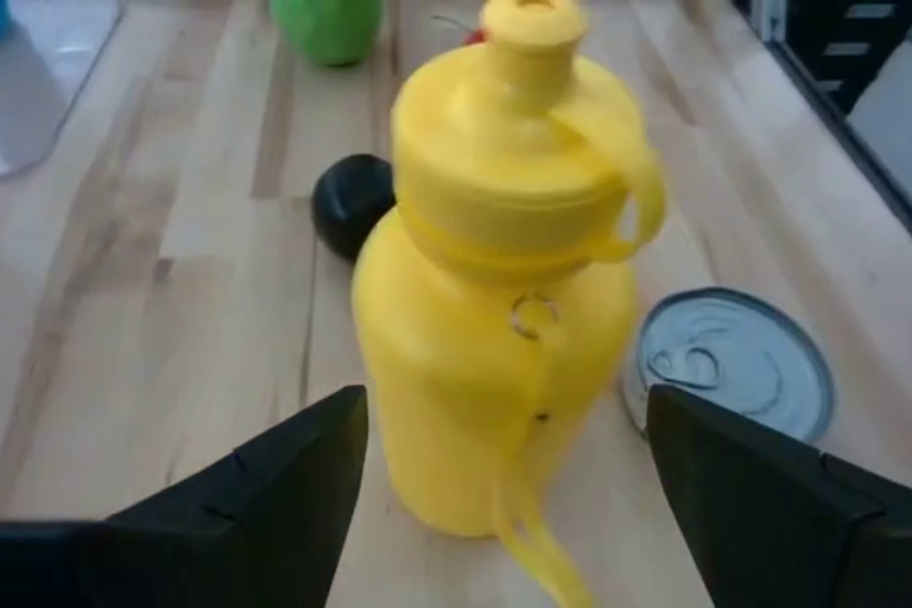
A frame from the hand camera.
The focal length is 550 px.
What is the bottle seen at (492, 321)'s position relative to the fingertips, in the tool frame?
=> Left by 4 mm, then up by 13 mm, then forward by 12 mm.
